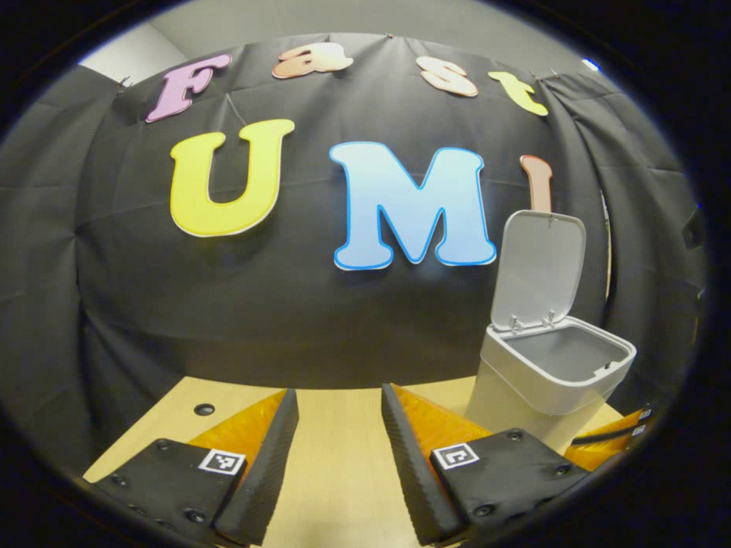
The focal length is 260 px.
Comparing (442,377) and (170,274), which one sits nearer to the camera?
(170,274)

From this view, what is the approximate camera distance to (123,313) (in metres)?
0.49

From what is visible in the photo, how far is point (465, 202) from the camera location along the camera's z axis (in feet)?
1.81

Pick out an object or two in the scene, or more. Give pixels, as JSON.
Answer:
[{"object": "table", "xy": [334, 476]}]

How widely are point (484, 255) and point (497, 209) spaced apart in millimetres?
139

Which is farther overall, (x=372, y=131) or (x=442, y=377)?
(x=442, y=377)

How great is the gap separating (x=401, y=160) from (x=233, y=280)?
0.52 metres

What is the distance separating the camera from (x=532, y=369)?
225 mm

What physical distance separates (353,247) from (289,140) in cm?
34.2

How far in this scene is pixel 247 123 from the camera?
482mm

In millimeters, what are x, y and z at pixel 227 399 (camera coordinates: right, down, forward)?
(-365, 390, 526)

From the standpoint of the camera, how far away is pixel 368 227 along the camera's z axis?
54.4 centimetres

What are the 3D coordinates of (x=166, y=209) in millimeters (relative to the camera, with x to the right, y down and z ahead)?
(-514, -201, 481)

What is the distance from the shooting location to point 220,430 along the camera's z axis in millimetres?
78

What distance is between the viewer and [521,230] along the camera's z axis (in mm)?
331

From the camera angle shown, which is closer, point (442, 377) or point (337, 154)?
point (337, 154)

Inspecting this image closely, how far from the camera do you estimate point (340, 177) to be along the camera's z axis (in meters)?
0.54

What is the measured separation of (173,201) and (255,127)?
0.30 m
